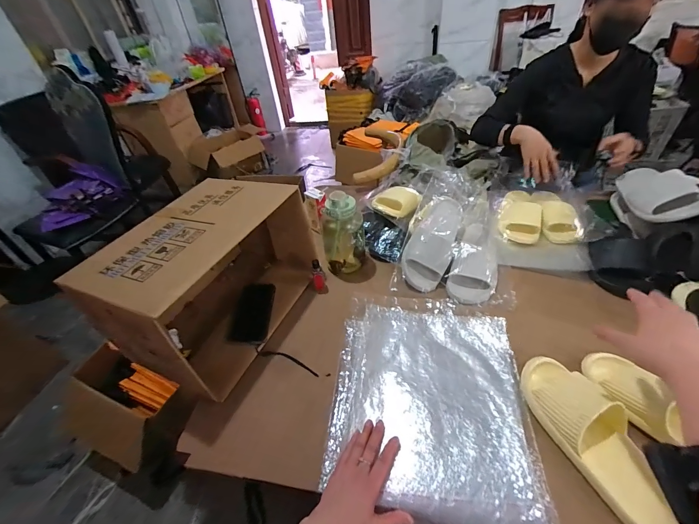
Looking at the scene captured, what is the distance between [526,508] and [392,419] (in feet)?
0.719

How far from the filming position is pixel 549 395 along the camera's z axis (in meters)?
0.537

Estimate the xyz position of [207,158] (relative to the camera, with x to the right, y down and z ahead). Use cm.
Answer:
(-108.9, -79.0, 240.7)

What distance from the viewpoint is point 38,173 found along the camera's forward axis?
1546mm

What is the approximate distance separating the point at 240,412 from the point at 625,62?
4.870 feet

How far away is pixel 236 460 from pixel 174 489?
0.773 meters

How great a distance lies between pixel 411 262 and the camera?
78.3 cm

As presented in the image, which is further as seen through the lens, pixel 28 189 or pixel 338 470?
pixel 28 189

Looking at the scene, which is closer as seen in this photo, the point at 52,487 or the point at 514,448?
the point at 514,448

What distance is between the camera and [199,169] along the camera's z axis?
237.2 centimetres

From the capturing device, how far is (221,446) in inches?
21.71

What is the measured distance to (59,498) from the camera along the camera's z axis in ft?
3.823

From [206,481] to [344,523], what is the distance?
88.5 centimetres

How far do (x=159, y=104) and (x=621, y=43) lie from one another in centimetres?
268.4

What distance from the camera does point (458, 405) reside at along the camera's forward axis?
1.853 feet

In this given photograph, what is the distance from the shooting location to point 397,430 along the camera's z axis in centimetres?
54.3

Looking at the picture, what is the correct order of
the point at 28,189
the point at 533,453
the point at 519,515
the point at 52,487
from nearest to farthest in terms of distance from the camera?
the point at 519,515, the point at 533,453, the point at 52,487, the point at 28,189

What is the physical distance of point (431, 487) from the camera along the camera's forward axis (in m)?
0.478

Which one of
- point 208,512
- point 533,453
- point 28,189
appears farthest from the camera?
point 28,189

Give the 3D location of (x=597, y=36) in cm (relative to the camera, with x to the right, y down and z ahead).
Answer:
(75.3, -68.4, 95.5)

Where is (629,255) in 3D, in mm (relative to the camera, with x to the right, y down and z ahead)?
(689, -15, 775)

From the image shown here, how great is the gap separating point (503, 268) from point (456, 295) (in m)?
0.155

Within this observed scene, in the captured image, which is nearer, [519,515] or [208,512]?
[519,515]
